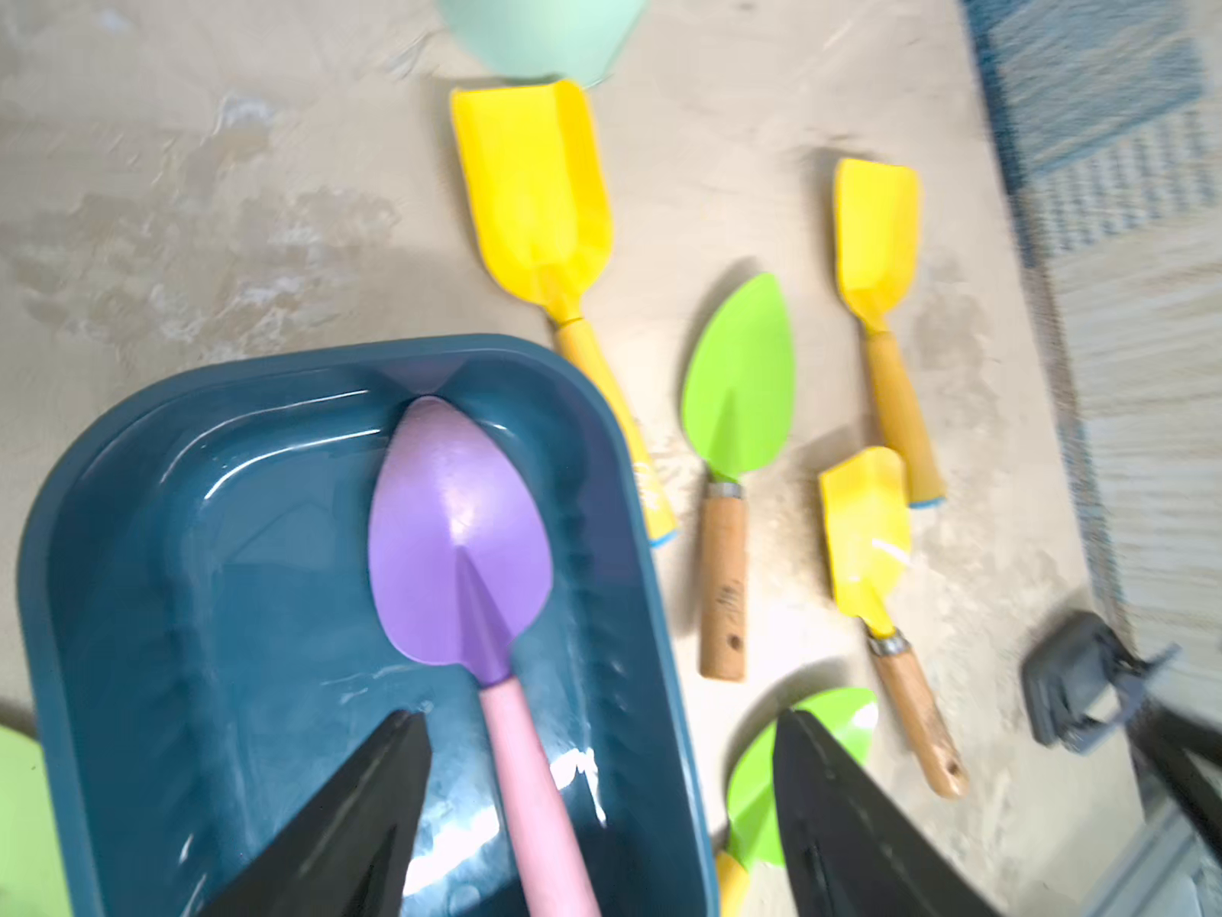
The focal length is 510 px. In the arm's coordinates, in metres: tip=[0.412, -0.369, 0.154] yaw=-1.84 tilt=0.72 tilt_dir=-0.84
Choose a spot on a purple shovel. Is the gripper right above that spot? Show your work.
Purple shovel: pixel (458, 538)
Spot straight below the gripper: (472, 614)
Gap right in the picture ≈ -0.007 m
Gap up in the picture ≈ 0.028 m
Picture right, in the arm's axes = (cos(yaw), sin(yaw)) = (cos(-1.84), sin(-1.84)) = (-0.266, -0.964)
Picture up, in the arm's axes = (-sin(yaw), cos(yaw)) = (0.964, -0.266)
Move = gap right * picture right + gap up * picture up = -0.007 * (-0.266, -0.964) + 0.028 * (0.964, -0.266) = (0.029, -0.001) m
New position = tip + move = (0.412, -0.369) + (0.029, -0.001) = (0.441, -0.370) m
Distance to move = sqrt(0.029^2 + (-0.001)^2) = 0.029 m
Lined up (within 0.02 m)? 0.029 >= 0.02, so no
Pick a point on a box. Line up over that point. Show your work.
Box: pixel (101, 507)
Spot straight below the gripper: (472, 614)
Gap right in the picture ≈ -0.104 m
Gap up in the picture ≈ 0.040 m
Picture right, in the arm's axes = (cos(yaw), sin(yaw)) = (cos(-1.84), sin(-1.84)) = (-0.266, -0.964)
Picture up, in the arm's axes = (-sin(yaw), cos(yaw)) = (0.964, -0.266)
Move = gap right * picture right + gap up * picture up = -0.104 * (-0.266, -0.964) + 0.040 * (0.964, -0.266) = (0.066, 0.090) m
New position = tip + move = (0.412, -0.369) + (0.066, 0.090) = (0.478, -0.279) m
Distance to move = sqrt(0.066^2 + 0.090^2) = 0.112 m
Lined up to begin with (within 0.02 m)? 0.112 >= 0.02, so no
